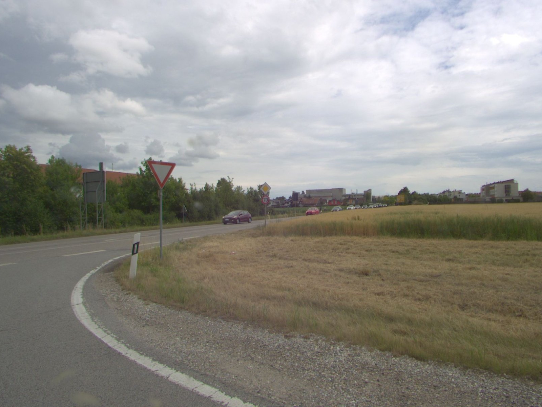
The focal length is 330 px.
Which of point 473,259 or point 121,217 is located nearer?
point 473,259

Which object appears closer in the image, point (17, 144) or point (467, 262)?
point (467, 262)

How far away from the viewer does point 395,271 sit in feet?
26.7

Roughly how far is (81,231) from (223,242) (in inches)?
683

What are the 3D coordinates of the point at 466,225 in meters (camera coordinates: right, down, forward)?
(9.20, 1.00, 15.49)

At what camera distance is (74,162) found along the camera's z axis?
38.8m

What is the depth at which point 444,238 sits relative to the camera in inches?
592

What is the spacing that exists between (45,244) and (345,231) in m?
15.5

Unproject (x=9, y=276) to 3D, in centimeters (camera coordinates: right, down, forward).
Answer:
(-612, 164, 785)

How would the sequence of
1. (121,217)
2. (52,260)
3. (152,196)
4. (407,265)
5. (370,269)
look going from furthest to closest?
(152,196), (121,217), (52,260), (407,265), (370,269)

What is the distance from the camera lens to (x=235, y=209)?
59.0m

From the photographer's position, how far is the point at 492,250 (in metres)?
11.0

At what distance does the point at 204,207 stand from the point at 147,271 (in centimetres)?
4238

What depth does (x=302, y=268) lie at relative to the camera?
28.4 ft

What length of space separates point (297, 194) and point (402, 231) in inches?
1987

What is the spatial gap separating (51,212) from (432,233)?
30.5 metres

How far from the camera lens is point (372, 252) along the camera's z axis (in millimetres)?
11151

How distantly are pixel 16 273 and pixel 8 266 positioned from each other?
146cm

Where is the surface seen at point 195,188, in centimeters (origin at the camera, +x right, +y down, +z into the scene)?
(-1224, -227, 5432)

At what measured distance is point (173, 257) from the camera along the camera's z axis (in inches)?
386

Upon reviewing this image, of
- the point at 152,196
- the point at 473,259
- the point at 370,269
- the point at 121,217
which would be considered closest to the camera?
the point at 370,269

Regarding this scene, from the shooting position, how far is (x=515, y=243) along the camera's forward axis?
1268 cm

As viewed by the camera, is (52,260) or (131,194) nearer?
(52,260)
